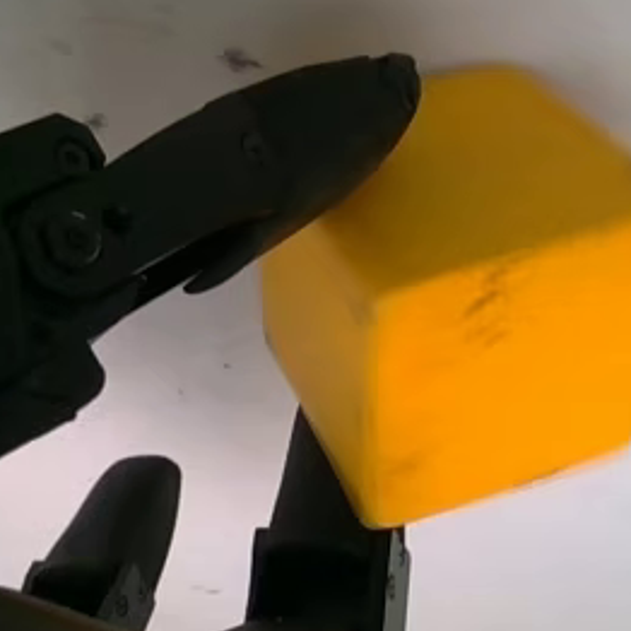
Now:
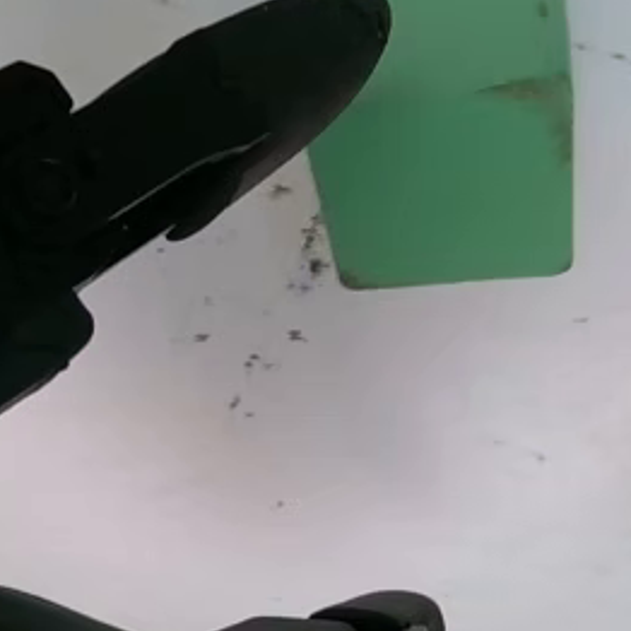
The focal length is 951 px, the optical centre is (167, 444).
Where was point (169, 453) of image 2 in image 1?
[160, 347]
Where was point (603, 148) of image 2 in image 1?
out of view
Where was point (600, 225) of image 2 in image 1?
out of view
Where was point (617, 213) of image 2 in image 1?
out of view
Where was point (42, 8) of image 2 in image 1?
out of view
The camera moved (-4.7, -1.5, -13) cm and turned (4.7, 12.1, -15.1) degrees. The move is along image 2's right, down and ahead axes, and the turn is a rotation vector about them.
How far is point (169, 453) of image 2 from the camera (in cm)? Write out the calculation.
In image 1: (160, 347)
Lens distortion: small
Corrected for the turn = (160, 347) rotated by (-4.7, -12.1, 15.1) degrees = (-25, 398)
Parallax in x = -25 - 169 = -194 px
Pixels from centre = -25 - 167 = -192 px
Depth = (focal length · move right - pixels from centre · move ahead) / parallax = (951 · (-4.7) - (-192) · (-13)) / (-194) = (-4469.7 - 2496) / (-194) = -6965.7 / (-194) = 35.9 cm
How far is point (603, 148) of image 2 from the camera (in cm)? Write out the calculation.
In image 1: out of view, so can't triangulate
Depth by eye ≈ 22.0 cm
